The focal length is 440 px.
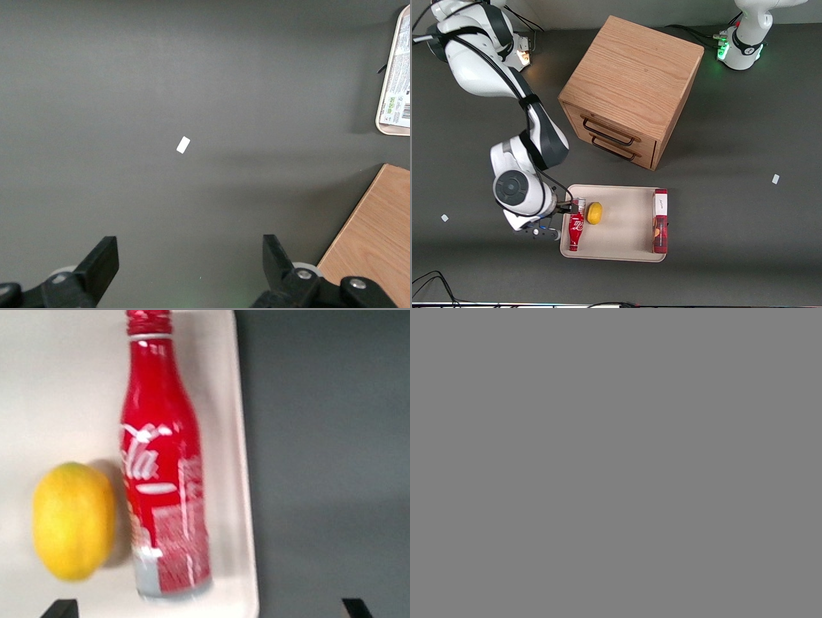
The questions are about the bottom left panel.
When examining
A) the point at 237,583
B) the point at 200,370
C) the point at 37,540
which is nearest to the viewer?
the point at 37,540

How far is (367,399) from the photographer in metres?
0.30

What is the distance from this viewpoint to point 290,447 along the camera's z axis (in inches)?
12.36

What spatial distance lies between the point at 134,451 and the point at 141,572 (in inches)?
3.14

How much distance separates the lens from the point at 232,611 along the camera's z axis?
0.34 meters

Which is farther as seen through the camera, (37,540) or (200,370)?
(200,370)

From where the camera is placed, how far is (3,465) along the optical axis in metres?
0.33

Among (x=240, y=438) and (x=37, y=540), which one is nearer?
(x=37, y=540)

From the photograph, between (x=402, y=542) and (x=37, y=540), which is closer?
(x=37, y=540)

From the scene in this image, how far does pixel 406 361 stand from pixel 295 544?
6.02 inches

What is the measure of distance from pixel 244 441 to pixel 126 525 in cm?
10.6

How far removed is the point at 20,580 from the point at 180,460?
169 millimetres

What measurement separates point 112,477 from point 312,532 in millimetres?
152

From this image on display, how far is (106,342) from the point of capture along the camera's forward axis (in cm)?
30.9

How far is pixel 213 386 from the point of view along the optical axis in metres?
0.31

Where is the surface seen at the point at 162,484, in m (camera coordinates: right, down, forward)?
(-0.026, 0.012, 0.276)

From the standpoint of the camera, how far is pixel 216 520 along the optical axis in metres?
0.33

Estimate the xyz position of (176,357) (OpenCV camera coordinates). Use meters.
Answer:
(-0.018, -0.068, 0.285)

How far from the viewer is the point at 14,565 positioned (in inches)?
13.50

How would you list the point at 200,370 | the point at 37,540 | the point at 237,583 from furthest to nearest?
1. the point at 237,583
2. the point at 200,370
3. the point at 37,540

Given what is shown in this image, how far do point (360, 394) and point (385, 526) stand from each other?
9.9 centimetres

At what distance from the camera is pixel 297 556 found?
12.92 inches

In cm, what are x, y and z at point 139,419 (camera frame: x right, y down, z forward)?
(-3.9, -2.7, 27.1)
